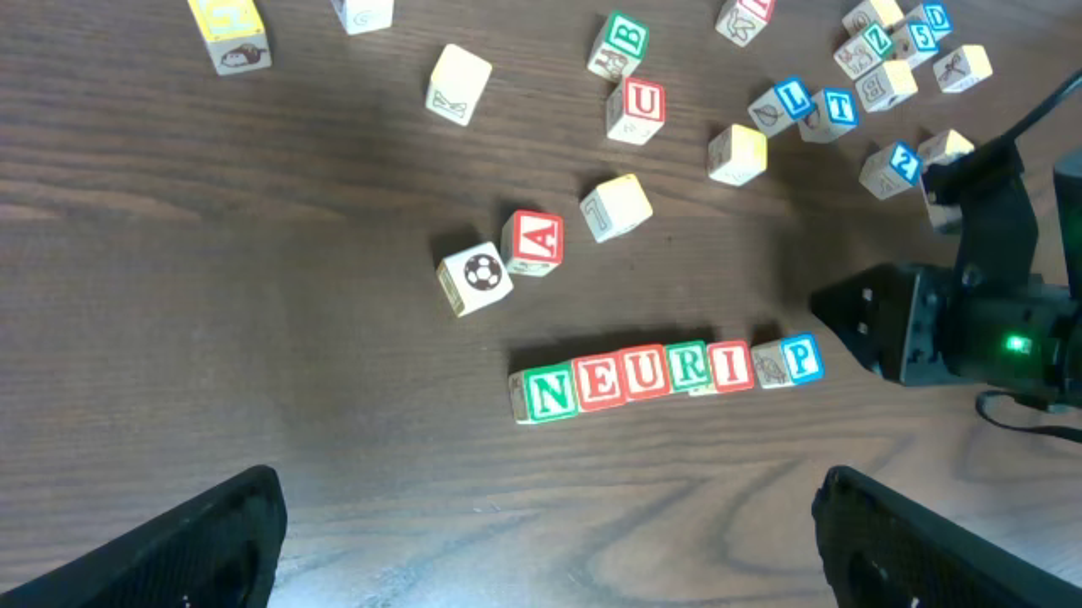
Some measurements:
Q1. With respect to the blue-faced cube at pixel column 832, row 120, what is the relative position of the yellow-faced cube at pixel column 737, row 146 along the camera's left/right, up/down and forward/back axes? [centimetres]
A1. left 8.8, down 3.2, back 3.9

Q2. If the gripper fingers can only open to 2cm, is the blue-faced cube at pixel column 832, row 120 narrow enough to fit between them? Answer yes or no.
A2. No

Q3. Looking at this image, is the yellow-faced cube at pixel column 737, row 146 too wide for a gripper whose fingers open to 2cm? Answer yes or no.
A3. Yes

